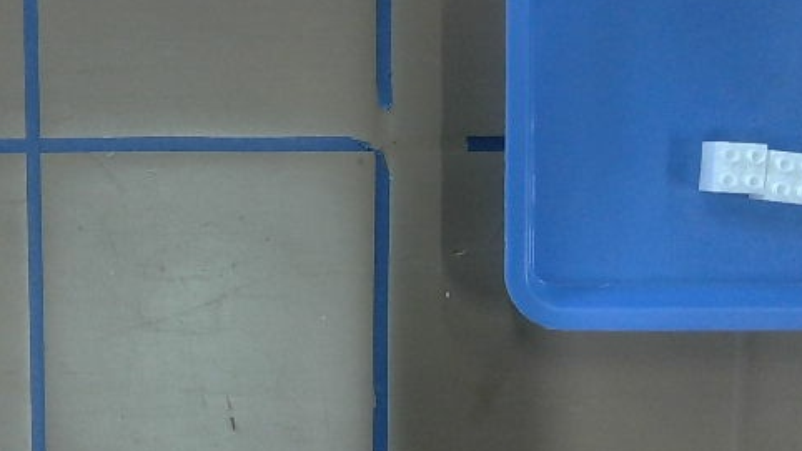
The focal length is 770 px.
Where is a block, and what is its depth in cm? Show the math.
Location: (731, 165)
Opposite edges: (732, 191), (735, 143)
Size in pixels = √((735 − 732)² + (191 − 143)²) = 48 px
Real size ≈ 3.1 cm
Depth = focal length × real size ÷ size in pixels = 770 × 3.1 ÷ 48 = 49.7 cm
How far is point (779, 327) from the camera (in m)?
0.485
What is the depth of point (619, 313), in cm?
49.0
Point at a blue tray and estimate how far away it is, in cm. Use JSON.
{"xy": [664, 20], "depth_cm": 50.6}
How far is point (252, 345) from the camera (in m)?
0.538
